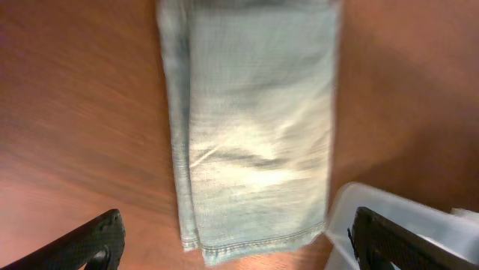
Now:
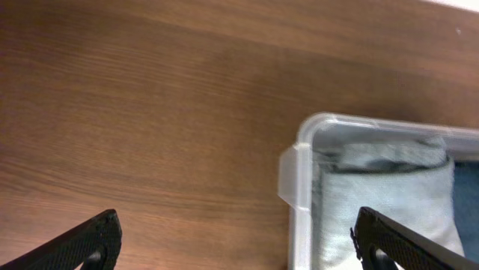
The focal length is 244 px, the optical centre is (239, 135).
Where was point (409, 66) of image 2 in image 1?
out of view
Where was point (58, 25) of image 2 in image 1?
out of view
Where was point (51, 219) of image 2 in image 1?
[24, 209]
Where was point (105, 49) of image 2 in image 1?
out of view
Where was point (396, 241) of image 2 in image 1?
on the gripper
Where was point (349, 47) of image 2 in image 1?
[456, 72]
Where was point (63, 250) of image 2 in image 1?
on the gripper
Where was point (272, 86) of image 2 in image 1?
[358, 97]
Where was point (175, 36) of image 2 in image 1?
out of view
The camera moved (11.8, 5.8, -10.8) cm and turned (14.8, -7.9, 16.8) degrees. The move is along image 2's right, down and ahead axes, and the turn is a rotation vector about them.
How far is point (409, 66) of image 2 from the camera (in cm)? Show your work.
Same point in image 1: out of view, so can't triangulate
Depth by eye ≈ 41.1 cm
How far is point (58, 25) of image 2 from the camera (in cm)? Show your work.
Same point in image 1: out of view, so can't triangulate
Depth by eye ≈ 35.7 cm
